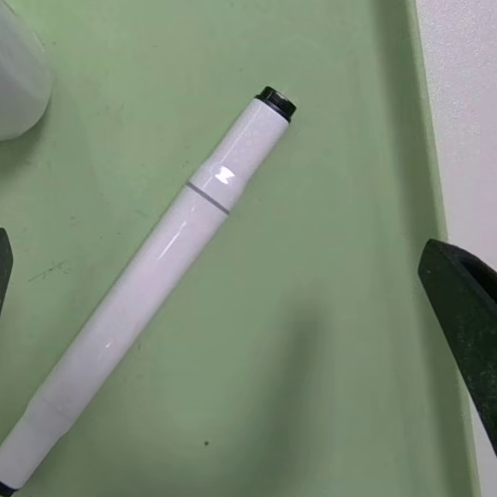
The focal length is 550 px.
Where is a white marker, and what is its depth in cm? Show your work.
Position in the image: (192, 221)
Edge pixels: (118, 279), (158, 308)
Size in pixels = √((158 - 118)² + (308 - 279)²) = 49 px
True size ≈ 1.5 cm
Distance from the camera = focal length × true size / size in pixels = 550 × 1.5 / 49 = 16.8 cm
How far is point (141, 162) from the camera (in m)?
0.176
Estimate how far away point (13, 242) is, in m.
0.180
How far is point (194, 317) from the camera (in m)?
0.184
